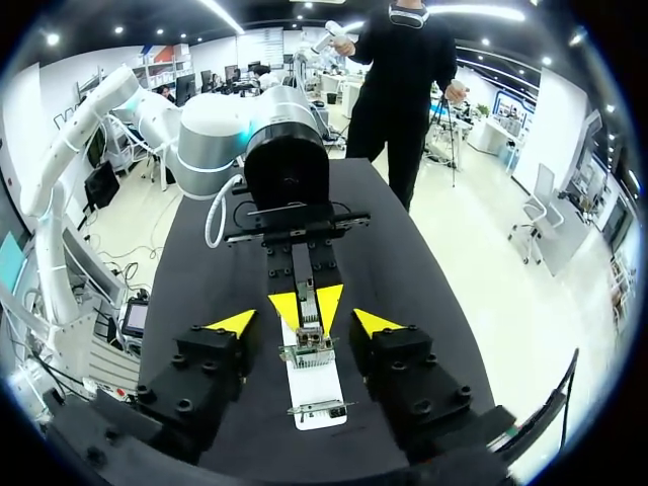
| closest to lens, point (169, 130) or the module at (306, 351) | the module at (306, 351) |
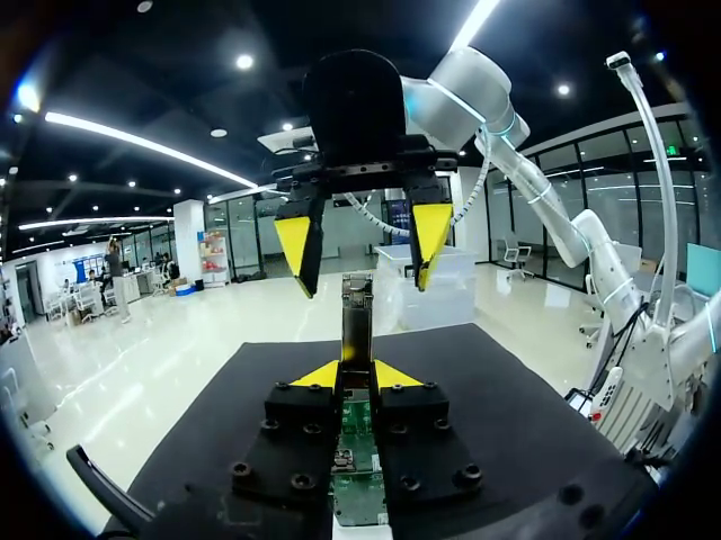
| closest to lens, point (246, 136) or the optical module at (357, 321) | the optical module at (357, 321) |
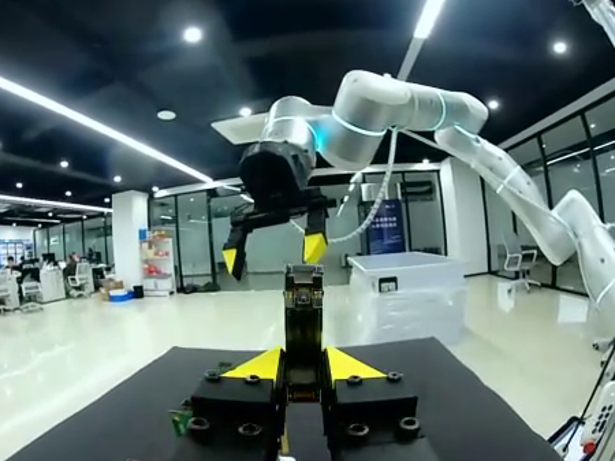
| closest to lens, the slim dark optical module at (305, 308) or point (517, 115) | the slim dark optical module at (305, 308) |
